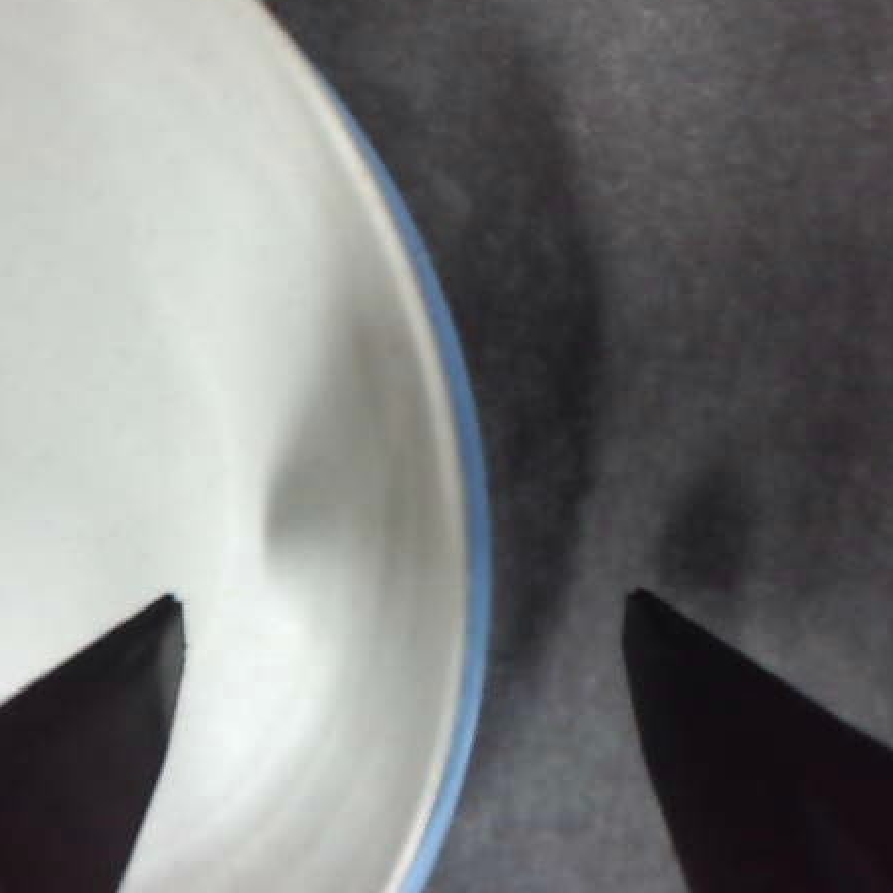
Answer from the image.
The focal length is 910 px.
### How far am I from the white plate near (43, 327), measured at the fingertips? Answer in a sentence.
The white plate near (43, 327) lies roughly 0.089 m from the fingertips.

